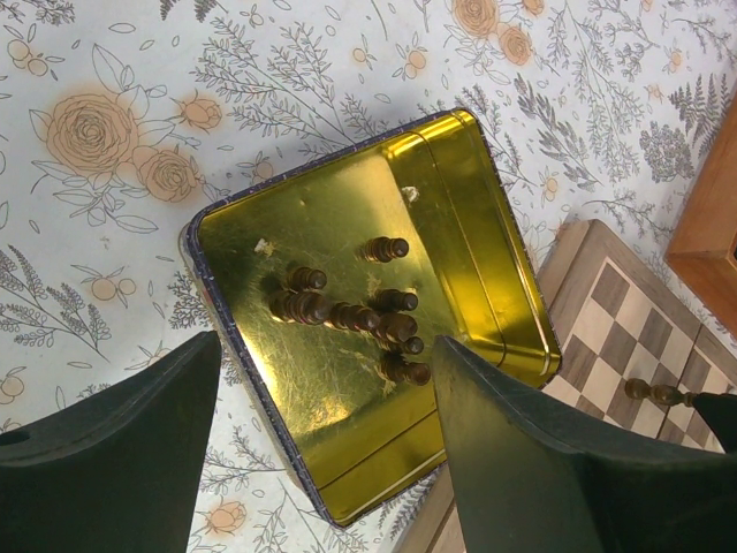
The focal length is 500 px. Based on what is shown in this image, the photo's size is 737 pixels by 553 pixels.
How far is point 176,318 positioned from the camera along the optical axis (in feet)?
0.83

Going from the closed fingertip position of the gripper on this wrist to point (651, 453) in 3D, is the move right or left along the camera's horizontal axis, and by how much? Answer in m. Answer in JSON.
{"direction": "right", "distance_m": 0.049}

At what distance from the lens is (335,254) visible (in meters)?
0.29

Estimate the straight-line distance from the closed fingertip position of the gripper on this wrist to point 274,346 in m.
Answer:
0.13

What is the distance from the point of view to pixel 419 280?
31.8cm

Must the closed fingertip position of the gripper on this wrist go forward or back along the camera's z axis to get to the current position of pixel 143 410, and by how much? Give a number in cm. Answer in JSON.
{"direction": "back", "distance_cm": 6.2}

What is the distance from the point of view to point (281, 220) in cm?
27.5

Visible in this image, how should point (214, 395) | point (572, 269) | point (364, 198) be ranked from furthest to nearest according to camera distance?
point (572, 269) → point (364, 198) → point (214, 395)

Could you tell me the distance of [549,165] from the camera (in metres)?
0.38

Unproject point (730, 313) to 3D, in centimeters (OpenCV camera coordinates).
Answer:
(31.8, 3.3, 45.3)

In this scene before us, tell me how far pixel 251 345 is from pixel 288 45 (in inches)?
6.80

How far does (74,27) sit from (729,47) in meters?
0.55

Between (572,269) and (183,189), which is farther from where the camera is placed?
(572,269)

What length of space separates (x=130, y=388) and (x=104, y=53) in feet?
0.70

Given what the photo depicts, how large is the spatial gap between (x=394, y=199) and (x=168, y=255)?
0.454ft

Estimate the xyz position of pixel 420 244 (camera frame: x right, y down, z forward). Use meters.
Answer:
(0.033, -0.020, 0.319)

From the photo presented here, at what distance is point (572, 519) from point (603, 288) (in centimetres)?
33.1

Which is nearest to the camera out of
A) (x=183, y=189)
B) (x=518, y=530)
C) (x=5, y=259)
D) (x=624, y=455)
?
(x=624, y=455)

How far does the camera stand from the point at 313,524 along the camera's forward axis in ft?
0.93

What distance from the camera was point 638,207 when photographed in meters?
0.42

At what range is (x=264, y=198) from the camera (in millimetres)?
271

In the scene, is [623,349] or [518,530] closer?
[518,530]

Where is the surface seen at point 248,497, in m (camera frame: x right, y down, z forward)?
(-0.067, 0.122, 0.268)

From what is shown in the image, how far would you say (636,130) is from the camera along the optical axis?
422mm

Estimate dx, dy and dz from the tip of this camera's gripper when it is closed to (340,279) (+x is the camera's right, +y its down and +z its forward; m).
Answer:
(-0.005, -0.019, 0.143)

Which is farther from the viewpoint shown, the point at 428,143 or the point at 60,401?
the point at 428,143

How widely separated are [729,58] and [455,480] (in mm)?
544
